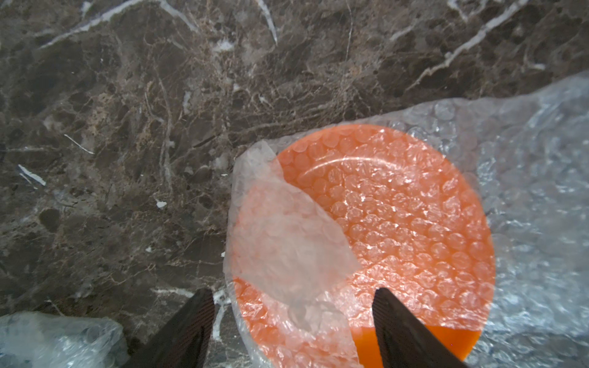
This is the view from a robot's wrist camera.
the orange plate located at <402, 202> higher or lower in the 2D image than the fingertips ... Higher
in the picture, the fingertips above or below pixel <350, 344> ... Above
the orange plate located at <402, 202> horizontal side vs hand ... Right
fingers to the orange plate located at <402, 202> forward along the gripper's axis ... 1.8 in
